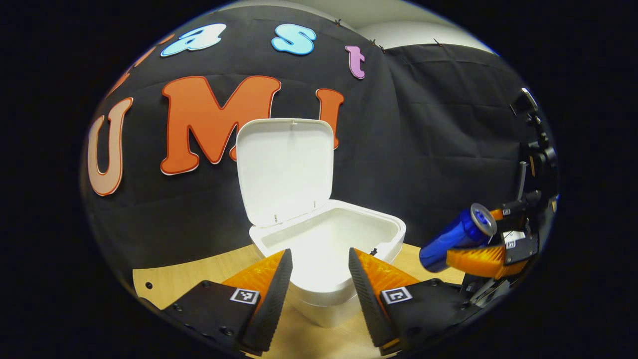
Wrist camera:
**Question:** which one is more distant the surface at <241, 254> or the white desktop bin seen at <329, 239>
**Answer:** the surface at <241, 254>

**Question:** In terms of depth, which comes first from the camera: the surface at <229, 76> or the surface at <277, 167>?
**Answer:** the surface at <277, 167>

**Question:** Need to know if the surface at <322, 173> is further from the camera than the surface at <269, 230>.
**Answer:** yes

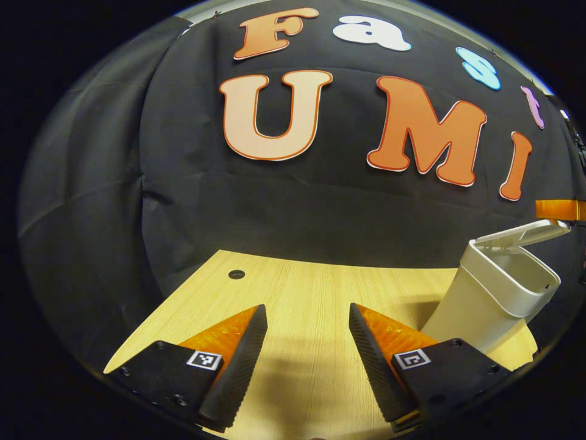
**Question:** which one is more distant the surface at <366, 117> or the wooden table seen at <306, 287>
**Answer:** the wooden table seen at <306, 287>

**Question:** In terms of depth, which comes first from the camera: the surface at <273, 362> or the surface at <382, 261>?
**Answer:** the surface at <273, 362>

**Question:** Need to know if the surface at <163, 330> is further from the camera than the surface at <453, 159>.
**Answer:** no

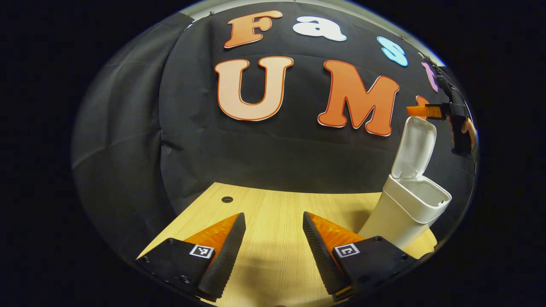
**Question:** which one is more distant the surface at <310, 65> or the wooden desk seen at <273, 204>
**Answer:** the wooden desk seen at <273, 204>

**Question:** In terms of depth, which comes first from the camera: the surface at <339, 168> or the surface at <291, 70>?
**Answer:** the surface at <291, 70>

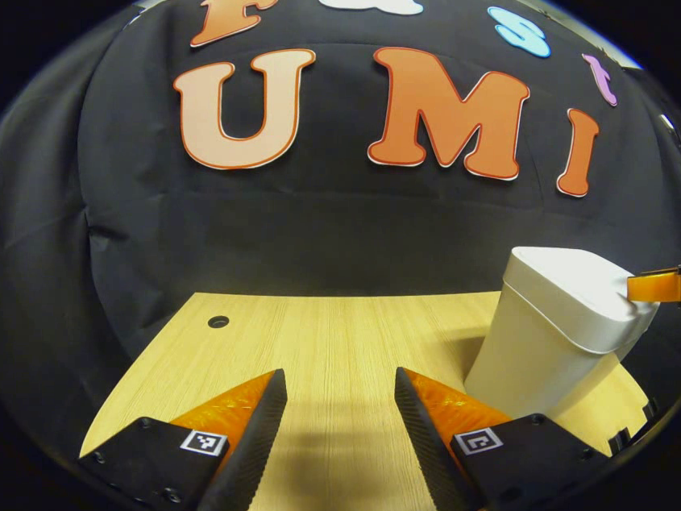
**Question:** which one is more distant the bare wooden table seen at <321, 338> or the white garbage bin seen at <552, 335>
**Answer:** the bare wooden table

